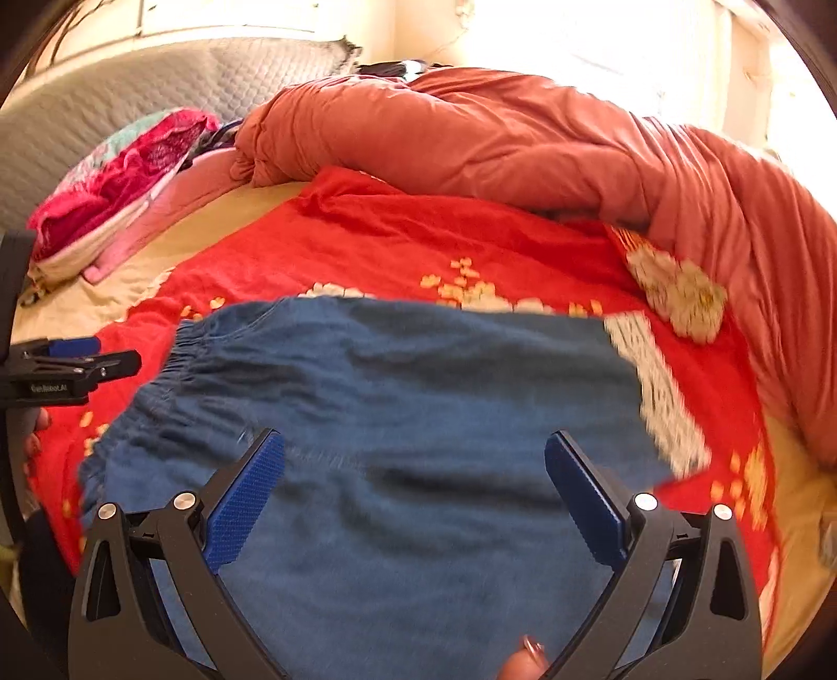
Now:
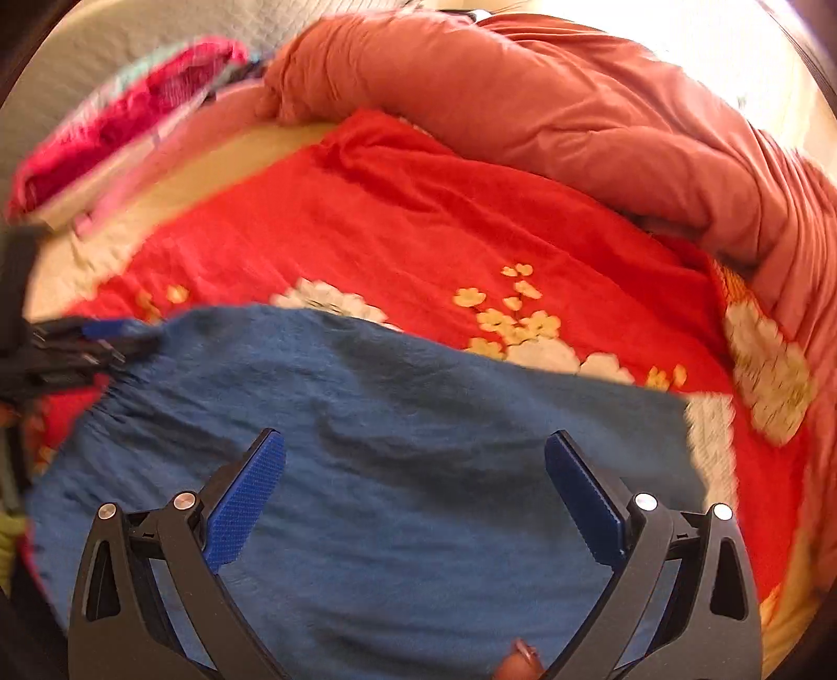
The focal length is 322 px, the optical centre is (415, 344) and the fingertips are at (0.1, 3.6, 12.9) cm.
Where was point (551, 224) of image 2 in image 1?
[481, 229]
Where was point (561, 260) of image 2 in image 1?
[491, 251]
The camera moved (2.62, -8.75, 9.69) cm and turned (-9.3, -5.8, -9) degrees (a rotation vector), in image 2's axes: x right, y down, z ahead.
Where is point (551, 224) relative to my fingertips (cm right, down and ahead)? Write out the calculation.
Match in image 1: (481, 229)
Lens distortion: too large to triangulate
Depth ≈ 28.9 cm
Right of the camera ≈ 13.7 cm
Down from the camera ≈ -12.2 cm
From the fingertips = (right, down, depth) - fingertips = (13.7, -12.2, 28.9) - (0.1, 3.6, 12.9) = (13.6, -15.8, 16.0) cm
Would closing now pinch that exact spot? no
